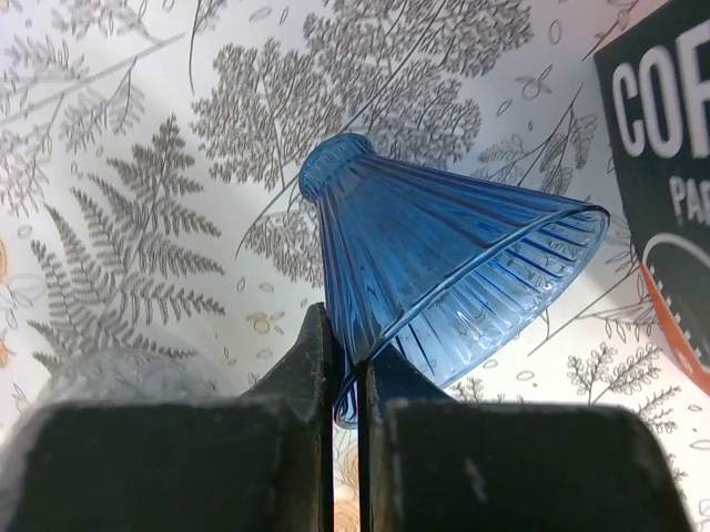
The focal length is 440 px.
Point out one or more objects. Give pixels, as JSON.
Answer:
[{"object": "blue ribbed glass dripper", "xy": [443, 266]}]

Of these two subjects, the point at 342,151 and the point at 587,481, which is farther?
the point at 342,151

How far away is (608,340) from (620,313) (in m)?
0.01

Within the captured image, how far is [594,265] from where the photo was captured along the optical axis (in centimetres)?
16.9

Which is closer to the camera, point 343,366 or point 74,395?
point 343,366

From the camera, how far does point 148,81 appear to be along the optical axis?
183 mm

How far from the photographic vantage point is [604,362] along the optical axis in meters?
0.18

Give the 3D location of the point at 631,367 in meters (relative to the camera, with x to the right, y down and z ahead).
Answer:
(0.114, 0.041, 0.176)

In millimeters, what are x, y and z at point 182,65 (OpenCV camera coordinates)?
(-71, -84, 179)

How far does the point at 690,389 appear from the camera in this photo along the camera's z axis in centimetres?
17.3

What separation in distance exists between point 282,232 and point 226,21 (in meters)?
0.09

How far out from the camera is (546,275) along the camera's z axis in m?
0.15

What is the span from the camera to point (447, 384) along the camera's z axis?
15.8cm

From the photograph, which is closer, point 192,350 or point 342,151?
point 342,151

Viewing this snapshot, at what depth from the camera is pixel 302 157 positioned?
0.18 metres

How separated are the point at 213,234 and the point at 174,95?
6.1cm

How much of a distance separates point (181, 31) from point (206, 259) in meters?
0.10

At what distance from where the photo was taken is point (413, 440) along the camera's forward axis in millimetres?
32
